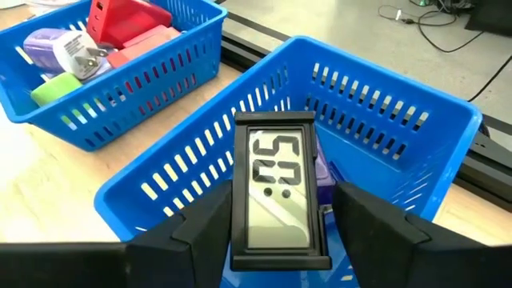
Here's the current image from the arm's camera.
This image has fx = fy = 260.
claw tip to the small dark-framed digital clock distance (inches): 0.6
